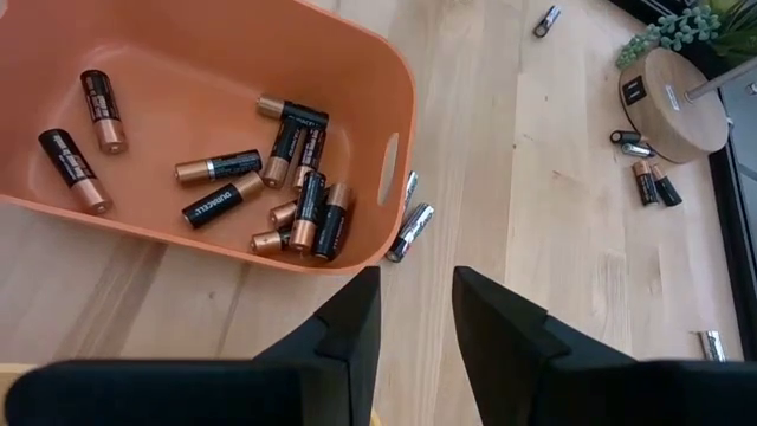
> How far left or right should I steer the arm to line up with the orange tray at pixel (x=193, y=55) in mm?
left by 131
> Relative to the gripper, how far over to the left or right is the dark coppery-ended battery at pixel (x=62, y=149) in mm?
left by 178
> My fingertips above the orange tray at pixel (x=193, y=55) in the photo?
no
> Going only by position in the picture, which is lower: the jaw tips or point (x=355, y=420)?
point (x=355, y=420)
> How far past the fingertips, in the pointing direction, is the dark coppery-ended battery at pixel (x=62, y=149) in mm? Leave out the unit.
102
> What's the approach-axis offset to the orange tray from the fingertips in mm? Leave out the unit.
166
